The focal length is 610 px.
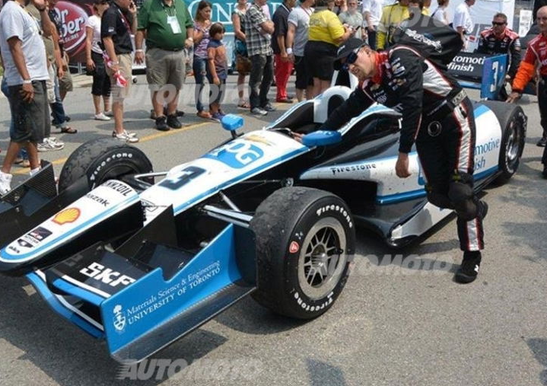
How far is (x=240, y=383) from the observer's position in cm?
304

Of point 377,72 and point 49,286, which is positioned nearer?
point 49,286

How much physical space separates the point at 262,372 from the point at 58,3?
39.5ft

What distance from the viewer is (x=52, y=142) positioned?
7.47 metres

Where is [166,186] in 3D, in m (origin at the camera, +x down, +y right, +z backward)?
(-0.04, -0.68, -3.87)

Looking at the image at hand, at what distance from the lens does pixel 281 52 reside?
9.44 meters

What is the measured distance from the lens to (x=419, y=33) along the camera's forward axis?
3869mm

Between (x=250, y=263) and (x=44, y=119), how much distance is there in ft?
10.6

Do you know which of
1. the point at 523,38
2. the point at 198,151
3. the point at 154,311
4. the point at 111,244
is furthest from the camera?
the point at 523,38

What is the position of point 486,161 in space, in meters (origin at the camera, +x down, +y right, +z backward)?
(-0.28, 1.88, -5.39)

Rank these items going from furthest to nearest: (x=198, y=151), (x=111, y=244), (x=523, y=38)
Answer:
(x=523, y=38)
(x=198, y=151)
(x=111, y=244)

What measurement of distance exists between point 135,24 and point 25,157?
248cm

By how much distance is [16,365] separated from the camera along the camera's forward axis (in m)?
3.16

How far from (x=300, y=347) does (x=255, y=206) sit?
1.24m

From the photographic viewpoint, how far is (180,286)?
10.1 feet

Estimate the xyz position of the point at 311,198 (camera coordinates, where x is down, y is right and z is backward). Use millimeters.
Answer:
(30, 213, -3434)

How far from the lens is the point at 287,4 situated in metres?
9.54

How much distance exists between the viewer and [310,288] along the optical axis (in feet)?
11.5

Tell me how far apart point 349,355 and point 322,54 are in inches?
234

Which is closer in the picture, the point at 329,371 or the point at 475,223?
the point at 329,371

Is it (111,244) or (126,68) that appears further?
(126,68)

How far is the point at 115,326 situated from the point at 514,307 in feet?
7.95

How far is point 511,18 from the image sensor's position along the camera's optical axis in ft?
59.7
